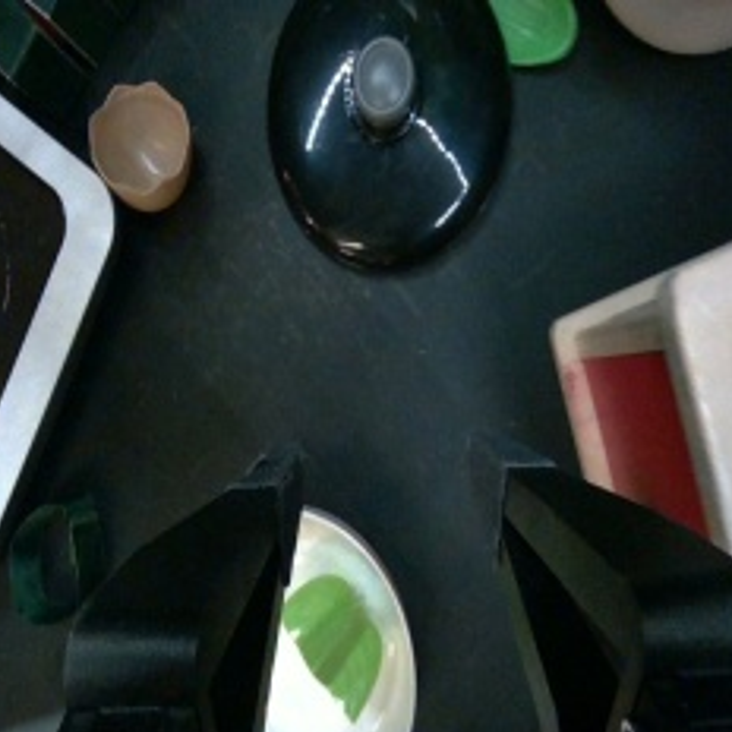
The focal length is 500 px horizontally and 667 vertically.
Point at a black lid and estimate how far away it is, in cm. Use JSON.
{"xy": [389, 118], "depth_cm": 22.2}
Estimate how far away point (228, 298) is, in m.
0.26
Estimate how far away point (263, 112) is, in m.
0.26
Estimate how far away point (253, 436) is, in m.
0.26
